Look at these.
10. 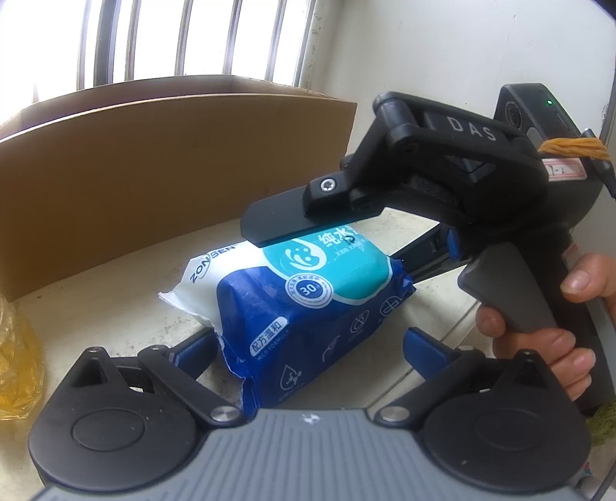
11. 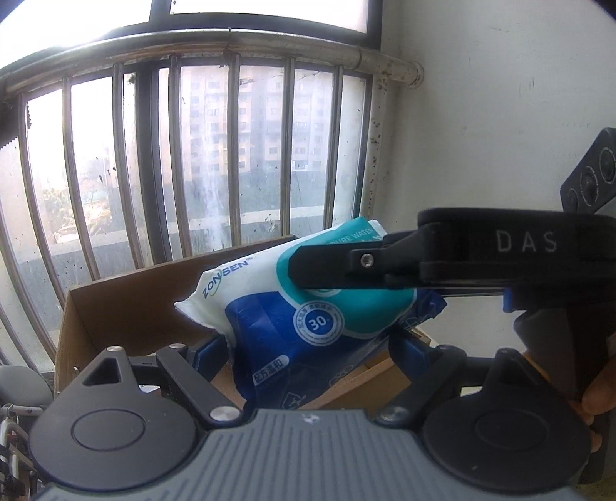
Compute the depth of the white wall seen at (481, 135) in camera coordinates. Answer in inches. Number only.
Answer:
22.9
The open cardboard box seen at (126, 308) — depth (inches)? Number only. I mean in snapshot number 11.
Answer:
15.2
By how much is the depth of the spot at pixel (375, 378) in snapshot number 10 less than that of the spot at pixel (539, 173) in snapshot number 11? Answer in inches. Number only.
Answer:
13.4
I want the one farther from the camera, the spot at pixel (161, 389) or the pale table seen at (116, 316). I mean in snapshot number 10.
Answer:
pale table seen at (116, 316)
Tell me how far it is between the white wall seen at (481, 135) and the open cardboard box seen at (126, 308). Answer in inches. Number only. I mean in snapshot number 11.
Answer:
32.2
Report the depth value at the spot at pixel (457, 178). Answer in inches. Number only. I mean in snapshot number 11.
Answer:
26.5
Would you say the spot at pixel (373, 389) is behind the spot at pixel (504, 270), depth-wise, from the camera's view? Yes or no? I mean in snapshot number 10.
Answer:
yes
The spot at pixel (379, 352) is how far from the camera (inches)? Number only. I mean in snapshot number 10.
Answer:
6.3
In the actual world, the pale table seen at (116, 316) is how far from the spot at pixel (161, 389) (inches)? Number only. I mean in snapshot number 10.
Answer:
4.1
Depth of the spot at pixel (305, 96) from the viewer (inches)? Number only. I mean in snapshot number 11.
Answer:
25.6
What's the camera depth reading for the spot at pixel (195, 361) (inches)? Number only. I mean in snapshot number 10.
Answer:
4.2
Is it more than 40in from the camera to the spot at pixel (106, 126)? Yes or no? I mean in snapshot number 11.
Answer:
no
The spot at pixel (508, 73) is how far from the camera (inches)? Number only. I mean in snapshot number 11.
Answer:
18.1
